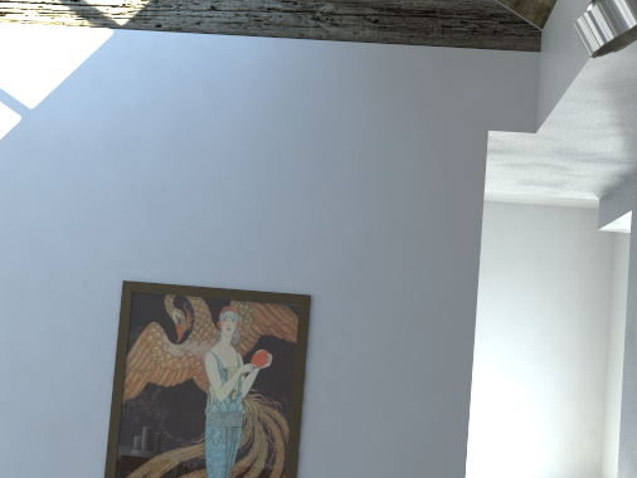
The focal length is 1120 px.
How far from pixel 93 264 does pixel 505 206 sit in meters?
6.93

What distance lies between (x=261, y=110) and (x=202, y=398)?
3.76 ft

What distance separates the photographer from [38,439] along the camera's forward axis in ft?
14.1

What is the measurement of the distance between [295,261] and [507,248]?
6652 mm

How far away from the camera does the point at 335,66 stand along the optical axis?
438 centimetres

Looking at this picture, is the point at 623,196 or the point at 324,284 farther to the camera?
the point at 623,196

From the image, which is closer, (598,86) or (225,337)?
(598,86)

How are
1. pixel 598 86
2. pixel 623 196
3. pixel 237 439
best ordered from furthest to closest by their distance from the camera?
pixel 623 196 → pixel 237 439 → pixel 598 86

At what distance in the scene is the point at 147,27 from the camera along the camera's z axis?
14.6ft

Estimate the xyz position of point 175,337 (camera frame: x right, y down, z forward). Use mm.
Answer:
(-553, 382, 4296)

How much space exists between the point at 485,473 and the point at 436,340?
6.58 metres

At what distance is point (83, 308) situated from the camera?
433 cm

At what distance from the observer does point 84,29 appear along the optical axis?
14.6ft

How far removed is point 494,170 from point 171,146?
1.60 metres

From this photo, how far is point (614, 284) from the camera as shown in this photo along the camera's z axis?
34.1ft

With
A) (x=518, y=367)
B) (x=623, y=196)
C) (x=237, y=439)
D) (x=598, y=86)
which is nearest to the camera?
(x=598, y=86)

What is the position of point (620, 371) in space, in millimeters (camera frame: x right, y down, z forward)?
(2644, 1168, 9915)

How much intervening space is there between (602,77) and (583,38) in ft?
3.13

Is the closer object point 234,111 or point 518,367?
point 234,111

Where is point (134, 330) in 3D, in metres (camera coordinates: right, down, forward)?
(-0.72, 0.35, 4.31)

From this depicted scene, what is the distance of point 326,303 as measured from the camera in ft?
14.0

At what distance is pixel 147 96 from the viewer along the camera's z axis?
173 inches

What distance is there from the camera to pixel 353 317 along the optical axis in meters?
4.27
